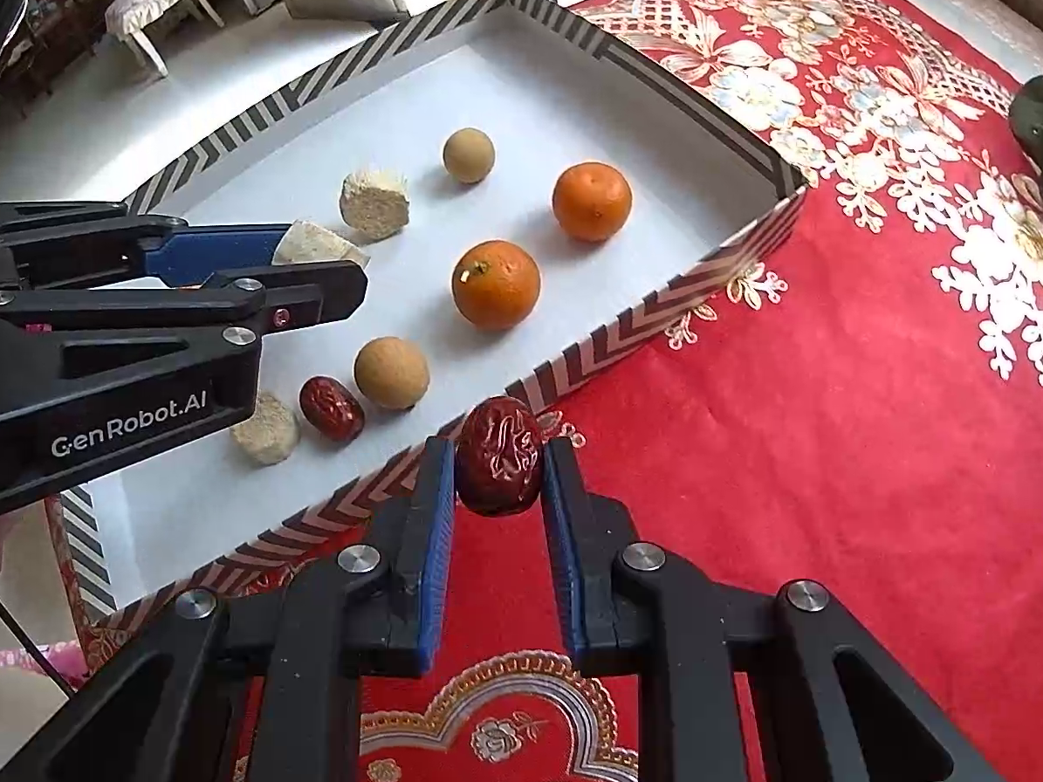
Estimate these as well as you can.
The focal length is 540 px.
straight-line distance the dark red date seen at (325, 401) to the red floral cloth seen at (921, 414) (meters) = 0.228
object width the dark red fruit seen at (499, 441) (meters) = 0.019
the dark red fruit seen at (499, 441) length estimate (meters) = 0.027
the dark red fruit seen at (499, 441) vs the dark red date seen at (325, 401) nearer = dark red fruit
